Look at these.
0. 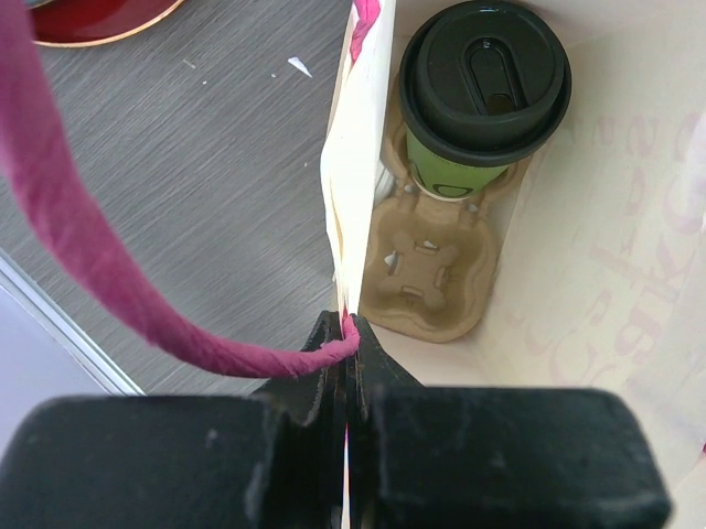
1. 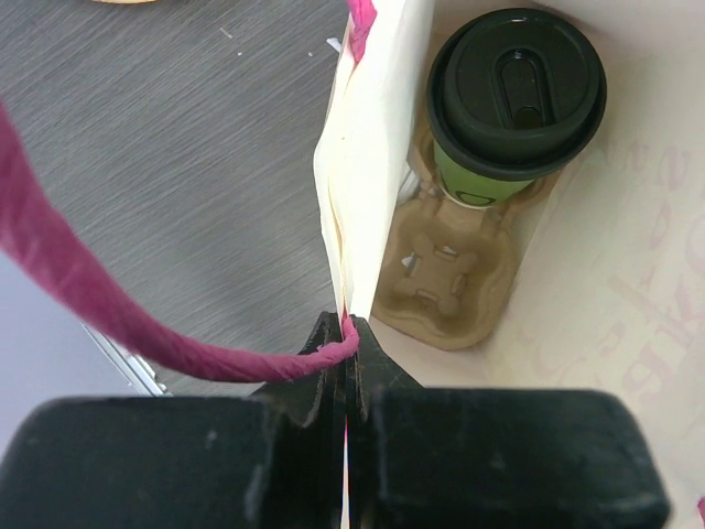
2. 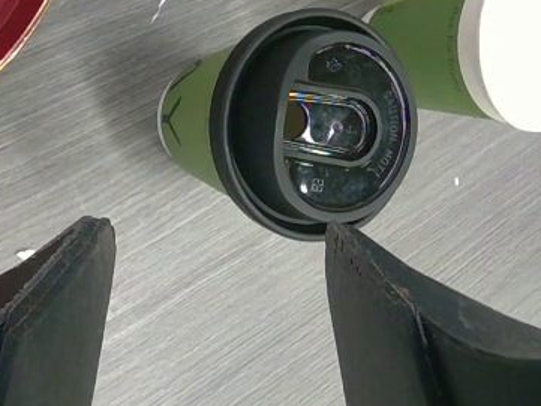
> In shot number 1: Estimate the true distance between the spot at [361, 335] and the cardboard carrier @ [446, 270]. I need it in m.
Somewhere around 0.23 m.
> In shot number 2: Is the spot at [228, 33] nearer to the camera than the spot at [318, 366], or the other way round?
The spot at [228, 33] is closest.
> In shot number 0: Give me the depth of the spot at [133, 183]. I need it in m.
Around 0.37 m.
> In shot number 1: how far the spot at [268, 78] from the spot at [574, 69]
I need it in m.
Around 0.24 m.
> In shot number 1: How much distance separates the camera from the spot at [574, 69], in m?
Approximately 0.17 m.
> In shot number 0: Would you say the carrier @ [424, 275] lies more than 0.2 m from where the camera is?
yes
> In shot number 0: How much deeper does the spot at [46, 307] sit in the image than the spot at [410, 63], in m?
That's about 0.20 m.
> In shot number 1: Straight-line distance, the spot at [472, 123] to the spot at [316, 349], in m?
Straight line: 0.13 m.
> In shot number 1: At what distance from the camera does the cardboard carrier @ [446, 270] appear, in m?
The cardboard carrier @ [446, 270] sits about 0.33 m away.
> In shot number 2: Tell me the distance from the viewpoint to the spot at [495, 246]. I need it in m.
It's roughly 0.45 m from the lens.
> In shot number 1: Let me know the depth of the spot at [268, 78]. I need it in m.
That's 0.34 m.
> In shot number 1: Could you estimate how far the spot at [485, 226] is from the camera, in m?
0.32 m from the camera.
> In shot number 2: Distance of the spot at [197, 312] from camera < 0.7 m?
yes
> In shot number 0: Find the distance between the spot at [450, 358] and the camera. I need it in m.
I'd say 0.32 m.
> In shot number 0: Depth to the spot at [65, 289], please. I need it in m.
0.40 m or so.
